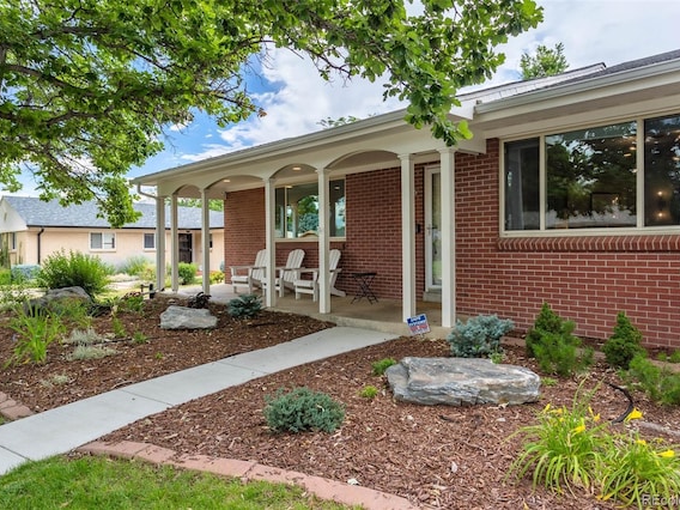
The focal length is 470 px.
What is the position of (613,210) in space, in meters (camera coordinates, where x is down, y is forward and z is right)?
(-0.50, 5.36, 3.07)

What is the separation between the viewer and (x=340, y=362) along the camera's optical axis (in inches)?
203

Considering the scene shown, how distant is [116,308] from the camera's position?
9.10m

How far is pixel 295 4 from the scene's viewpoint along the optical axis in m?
3.83

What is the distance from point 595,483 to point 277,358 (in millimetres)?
3709

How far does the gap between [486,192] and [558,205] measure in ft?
3.03

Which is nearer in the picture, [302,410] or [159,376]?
[302,410]

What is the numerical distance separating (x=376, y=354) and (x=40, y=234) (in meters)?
24.0

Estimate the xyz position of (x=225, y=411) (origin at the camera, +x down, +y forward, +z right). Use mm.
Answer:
(1276, 3870, -934)

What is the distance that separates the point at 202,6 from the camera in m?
5.68

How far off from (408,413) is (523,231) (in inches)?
136

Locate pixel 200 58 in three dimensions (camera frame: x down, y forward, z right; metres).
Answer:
(-2.44, 5.88, -1.73)

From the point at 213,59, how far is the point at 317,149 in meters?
2.03

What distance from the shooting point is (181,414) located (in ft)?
12.7

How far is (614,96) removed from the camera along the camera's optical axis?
15.3 feet

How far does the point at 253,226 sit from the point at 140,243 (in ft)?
55.3

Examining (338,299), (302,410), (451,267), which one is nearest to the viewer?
(302,410)

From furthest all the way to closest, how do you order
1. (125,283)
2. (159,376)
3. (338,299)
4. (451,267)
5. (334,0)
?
1. (125,283)
2. (338,299)
3. (451,267)
4. (159,376)
5. (334,0)

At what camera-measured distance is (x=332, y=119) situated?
24.3 metres

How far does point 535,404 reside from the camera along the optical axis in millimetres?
3580

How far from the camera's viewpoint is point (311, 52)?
16.7 ft

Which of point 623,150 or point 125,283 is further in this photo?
point 125,283

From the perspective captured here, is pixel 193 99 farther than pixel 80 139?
No
